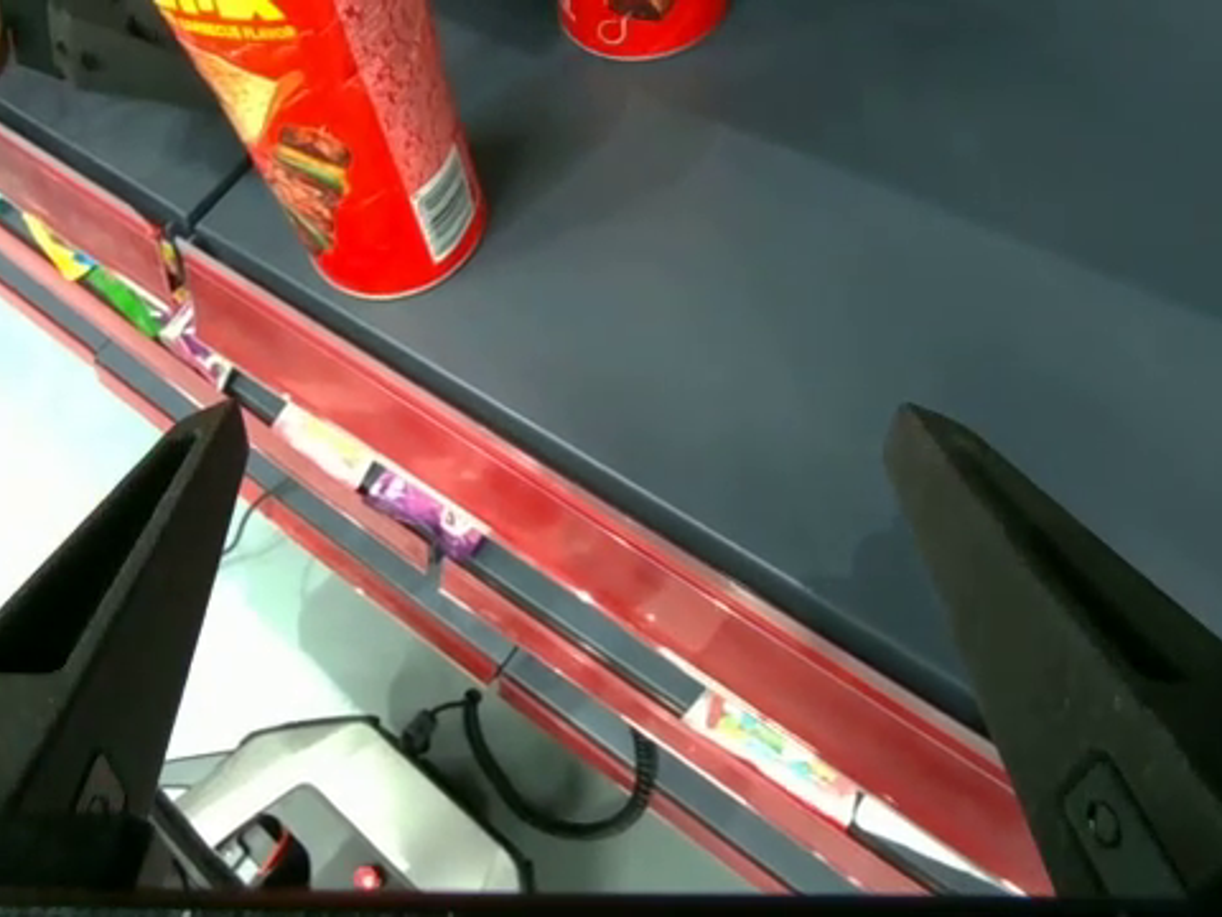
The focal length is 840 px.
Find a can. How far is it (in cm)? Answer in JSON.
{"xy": [324, 72], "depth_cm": 20.3}
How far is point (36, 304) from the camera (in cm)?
144.1
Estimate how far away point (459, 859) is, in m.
0.881
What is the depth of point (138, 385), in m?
1.345
